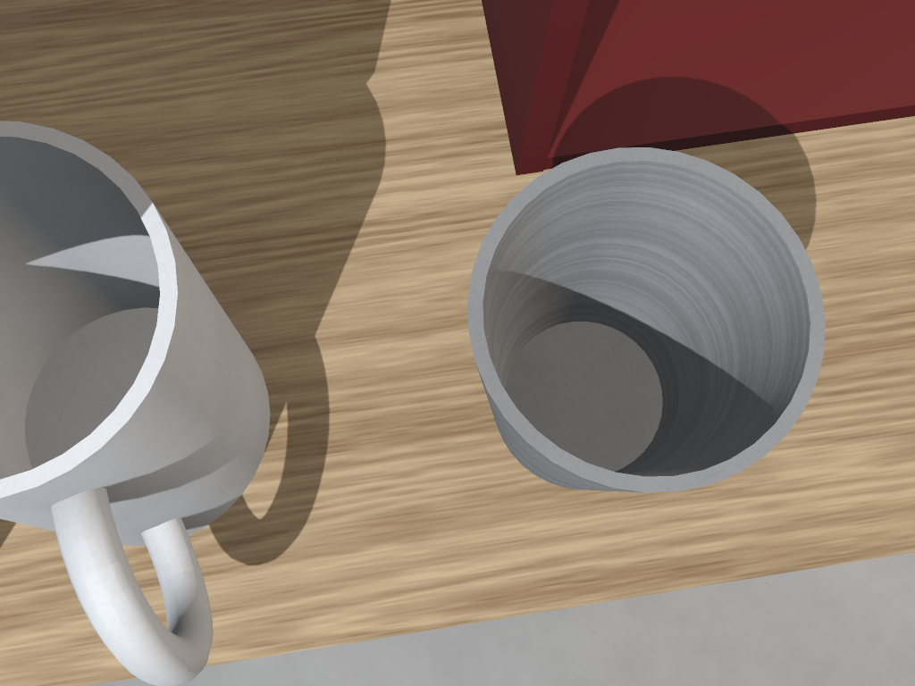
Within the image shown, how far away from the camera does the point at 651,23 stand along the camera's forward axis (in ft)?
1.010

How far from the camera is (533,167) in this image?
0.982ft

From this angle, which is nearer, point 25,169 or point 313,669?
point 25,169

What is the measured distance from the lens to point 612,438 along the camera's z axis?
0.280m

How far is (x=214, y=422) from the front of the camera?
218mm

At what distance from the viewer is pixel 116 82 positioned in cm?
30.6

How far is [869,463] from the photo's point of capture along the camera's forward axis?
0.934 ft

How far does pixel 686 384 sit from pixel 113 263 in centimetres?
14.6

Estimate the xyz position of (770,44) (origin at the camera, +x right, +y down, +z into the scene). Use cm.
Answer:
(9.3, -8.9, 30.7)

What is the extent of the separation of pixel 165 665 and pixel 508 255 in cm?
10.5

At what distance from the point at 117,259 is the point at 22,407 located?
0.058 meters

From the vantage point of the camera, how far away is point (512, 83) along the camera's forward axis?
0.932 ft

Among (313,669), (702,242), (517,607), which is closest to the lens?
(702,242)

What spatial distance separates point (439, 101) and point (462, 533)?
127 millimetres

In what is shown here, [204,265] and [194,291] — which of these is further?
[204,265]

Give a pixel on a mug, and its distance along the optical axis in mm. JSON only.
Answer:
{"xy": [85, 369], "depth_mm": 280}

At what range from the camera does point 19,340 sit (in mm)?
261

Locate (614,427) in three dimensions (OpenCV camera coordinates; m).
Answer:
(0.043, 0.023, 0.281)
